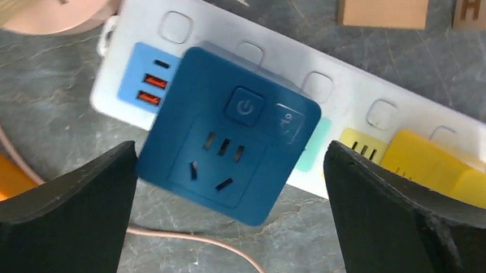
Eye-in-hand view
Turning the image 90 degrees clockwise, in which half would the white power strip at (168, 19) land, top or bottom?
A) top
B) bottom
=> A)
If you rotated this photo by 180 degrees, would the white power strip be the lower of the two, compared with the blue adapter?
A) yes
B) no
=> A)
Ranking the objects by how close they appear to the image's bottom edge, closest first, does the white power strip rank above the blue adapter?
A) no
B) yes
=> A)
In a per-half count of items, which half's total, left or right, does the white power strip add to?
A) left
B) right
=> A)
